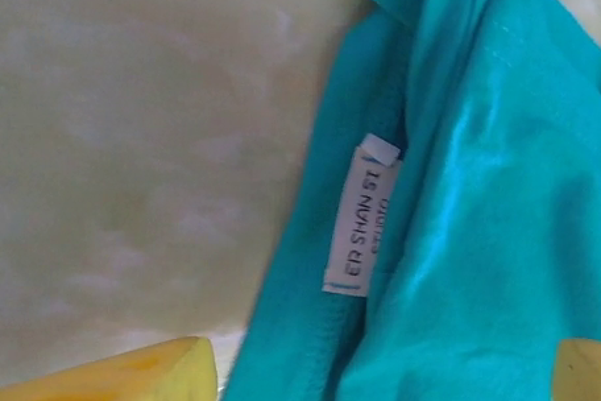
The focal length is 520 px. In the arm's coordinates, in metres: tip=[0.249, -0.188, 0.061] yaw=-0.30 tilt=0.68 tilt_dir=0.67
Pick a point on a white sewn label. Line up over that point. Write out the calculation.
White sewn label: at (361, 216)
Going straight down, the gripper lands at: (313, 288)
Error right in the picture ≈ 0.013 m
Error up in the picture ≈ 0.019 m
Picture right, in the arm's axes = (cos(yaw), sin(yaw)) = (cos(-0.30), sin(-0.30)) = (0.955, -0.296)
Picture up, in the arm's axes = (-sin(yaw), cos(yaw)) = (0.296, 0.955)
Move = error right × picture right + error up × picture up = 0.013 × (0.955, -0.296) + 0.019 × (0.296, 0.955) = (0.018, 0.014) m
Target = tip + move = (0.249, -0.188) + (0.018, 0.014) = (0.267, -0.174) m
Distance to move = √(0.018² + 0.014²) = 0.023 m
Already lined up (within 0.02 m)? 0.023 ≥ 0.02, so no
